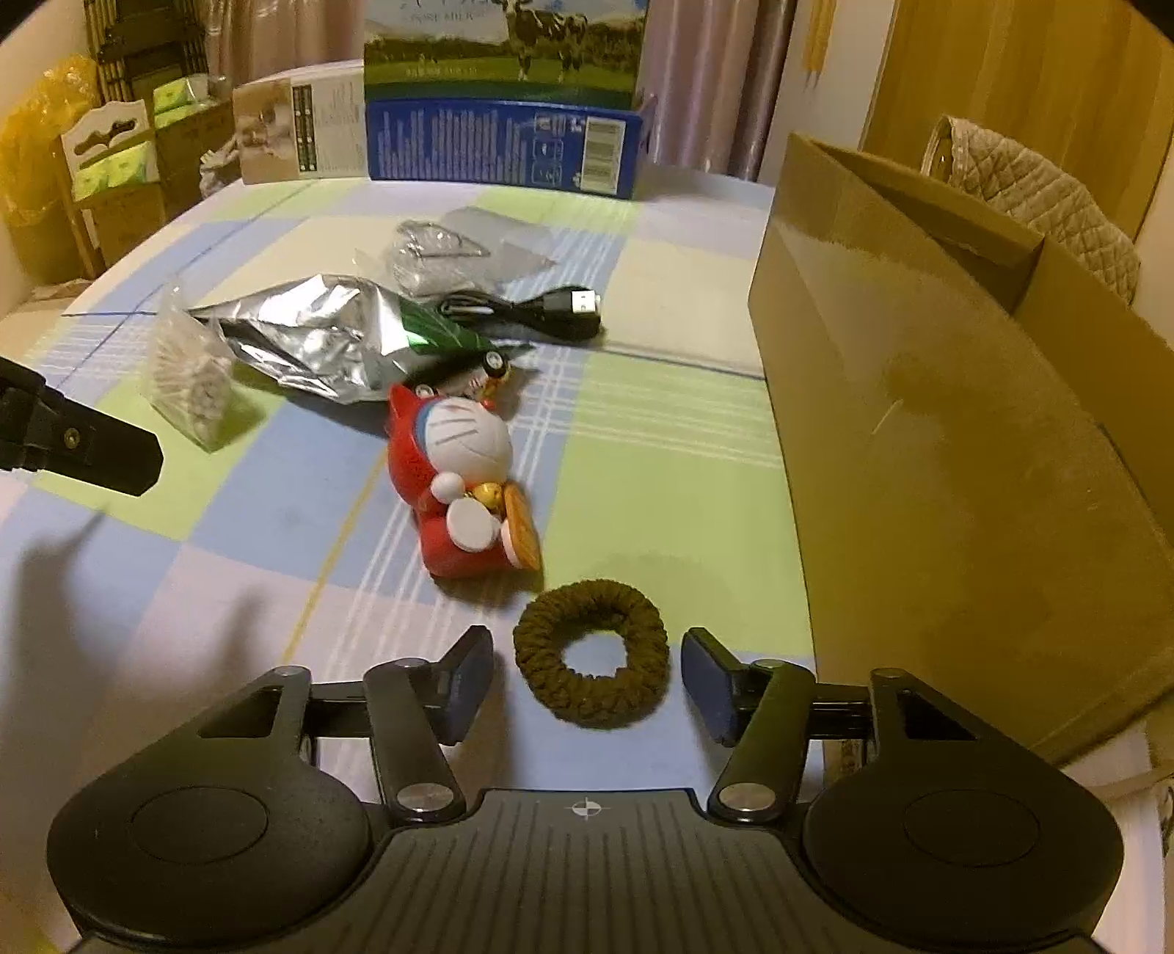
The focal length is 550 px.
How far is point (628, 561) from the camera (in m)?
0.200
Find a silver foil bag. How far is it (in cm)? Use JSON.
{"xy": [340, 339], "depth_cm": 23.5}
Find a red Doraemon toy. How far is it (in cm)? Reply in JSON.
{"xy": [450, 452], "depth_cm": 17.2}
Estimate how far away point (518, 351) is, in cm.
28.2
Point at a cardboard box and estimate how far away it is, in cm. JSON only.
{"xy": [442, 140], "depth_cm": 43.4}
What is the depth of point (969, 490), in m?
0.099
